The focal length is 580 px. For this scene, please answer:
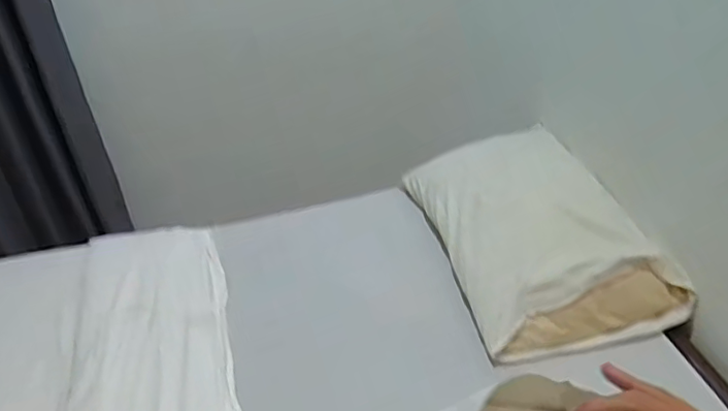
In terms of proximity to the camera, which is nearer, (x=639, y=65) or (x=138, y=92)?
(x=639, y=65)

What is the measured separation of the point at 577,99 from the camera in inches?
50.01

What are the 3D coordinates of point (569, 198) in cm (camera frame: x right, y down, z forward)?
(44.6, -1.5, 125.3)

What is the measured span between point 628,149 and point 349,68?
0.777 metres

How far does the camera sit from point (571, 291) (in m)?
1.065

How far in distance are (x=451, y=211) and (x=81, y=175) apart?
3.579 ft

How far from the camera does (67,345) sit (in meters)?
1.139

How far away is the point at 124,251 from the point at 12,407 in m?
0.394

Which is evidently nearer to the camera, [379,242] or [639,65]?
[639,65]

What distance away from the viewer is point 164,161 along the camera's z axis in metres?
1.773

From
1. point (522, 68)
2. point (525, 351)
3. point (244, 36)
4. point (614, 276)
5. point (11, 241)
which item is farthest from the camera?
point (11, 241)

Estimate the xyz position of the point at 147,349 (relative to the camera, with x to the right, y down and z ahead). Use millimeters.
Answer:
(-415, 276, 1110)

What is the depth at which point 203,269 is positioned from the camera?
4.211 ft

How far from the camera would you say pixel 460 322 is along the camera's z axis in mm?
1411

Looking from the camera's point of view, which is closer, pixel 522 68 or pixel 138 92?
pixel 522 68

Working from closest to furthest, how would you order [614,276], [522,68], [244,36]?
[614,276], [522,68], [244,36]

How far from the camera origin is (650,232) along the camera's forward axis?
3.815 feet

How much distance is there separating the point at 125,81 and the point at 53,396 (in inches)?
36.49

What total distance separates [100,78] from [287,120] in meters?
0.530

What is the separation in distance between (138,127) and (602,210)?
1298 millimetres

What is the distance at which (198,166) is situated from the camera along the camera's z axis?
1791mm

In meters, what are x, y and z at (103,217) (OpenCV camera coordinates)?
(-0.795, 0.036, 1.764)

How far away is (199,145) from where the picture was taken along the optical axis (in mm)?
1769
